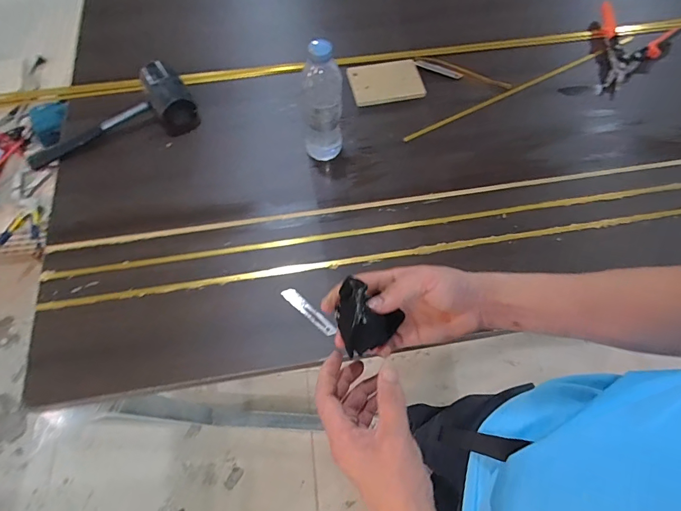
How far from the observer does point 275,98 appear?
0.772 metres

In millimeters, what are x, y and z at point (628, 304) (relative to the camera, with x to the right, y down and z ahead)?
(271, 46, 376)

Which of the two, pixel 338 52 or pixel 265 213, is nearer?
pixel 265 213

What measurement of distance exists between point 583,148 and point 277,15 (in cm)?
75.6

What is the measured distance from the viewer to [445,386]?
1.399 metres

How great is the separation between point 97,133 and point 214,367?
0.491m

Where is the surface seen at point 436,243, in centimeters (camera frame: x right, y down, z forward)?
(16.0, -2.1, 66.8)

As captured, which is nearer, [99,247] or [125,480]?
[99,247]

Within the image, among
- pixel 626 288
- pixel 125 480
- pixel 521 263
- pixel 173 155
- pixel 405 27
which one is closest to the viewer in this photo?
pixel 626 288

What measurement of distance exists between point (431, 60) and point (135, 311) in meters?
0.739

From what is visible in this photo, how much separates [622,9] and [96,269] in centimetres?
153.7

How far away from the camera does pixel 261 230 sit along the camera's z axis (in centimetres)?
66.7

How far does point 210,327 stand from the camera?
0.606 meters

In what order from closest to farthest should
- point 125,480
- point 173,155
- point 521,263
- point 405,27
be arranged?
point 521,263 → point 173,155 → point 405,27 → point 125,480

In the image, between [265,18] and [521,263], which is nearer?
[521,263]

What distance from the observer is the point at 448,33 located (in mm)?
911

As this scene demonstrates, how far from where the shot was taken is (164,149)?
2.407 ft

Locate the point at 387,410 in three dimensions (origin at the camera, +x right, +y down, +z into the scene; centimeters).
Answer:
(4.0, 13.2, 34.3)

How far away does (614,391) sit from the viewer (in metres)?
0.369

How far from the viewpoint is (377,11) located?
936 mm

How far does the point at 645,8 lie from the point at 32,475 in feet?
7.773

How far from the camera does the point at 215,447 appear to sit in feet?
4.255

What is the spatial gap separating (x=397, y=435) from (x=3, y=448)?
62.84 inches
